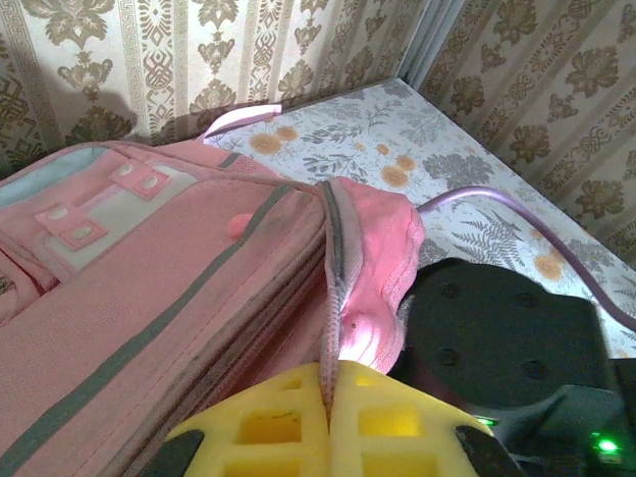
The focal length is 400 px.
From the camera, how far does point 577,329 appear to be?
0.133 metres

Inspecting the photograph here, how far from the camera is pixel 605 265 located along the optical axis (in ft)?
1.837

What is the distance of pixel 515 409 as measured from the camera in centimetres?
11.9

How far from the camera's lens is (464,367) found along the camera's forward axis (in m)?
0.129

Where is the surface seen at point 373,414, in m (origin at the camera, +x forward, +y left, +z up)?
(0.072, -0.010, -0.032)

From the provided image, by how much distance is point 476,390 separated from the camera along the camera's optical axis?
12.4 cm

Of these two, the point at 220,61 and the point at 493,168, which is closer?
the point at 220,61

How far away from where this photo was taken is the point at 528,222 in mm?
572

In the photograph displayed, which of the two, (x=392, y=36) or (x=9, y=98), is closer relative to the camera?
(x=9, y=98)

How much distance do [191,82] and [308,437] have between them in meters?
0.469

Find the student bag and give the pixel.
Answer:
(147, 289)

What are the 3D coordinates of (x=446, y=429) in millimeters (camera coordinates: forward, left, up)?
(62, -20, -30)

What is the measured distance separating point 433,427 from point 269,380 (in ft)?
0.113

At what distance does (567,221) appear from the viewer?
23.53 inches

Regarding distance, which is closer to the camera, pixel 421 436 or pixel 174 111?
pixel 421 436

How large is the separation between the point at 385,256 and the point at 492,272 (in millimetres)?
49

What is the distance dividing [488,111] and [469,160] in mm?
141

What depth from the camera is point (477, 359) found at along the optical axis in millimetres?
131
